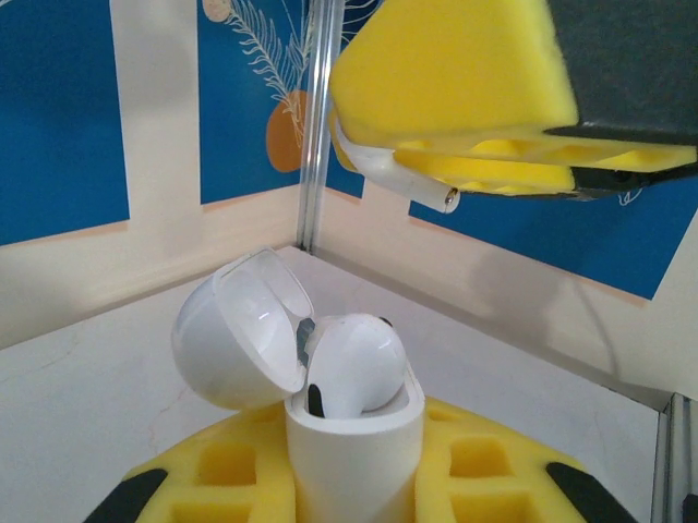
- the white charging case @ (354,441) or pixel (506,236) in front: the white charging case @ (354,441)
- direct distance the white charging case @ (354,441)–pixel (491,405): 56 centimetres
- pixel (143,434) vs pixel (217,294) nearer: pixel (217,294)
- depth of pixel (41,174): 52 centimetres
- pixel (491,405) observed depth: 56 centimetres
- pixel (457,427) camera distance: 7 centimetres
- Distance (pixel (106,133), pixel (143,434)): 39 centimetres
